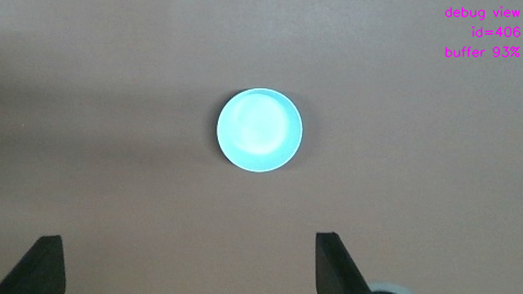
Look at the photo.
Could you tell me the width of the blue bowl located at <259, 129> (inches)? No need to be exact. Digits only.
5
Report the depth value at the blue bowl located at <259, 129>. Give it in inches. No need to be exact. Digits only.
25
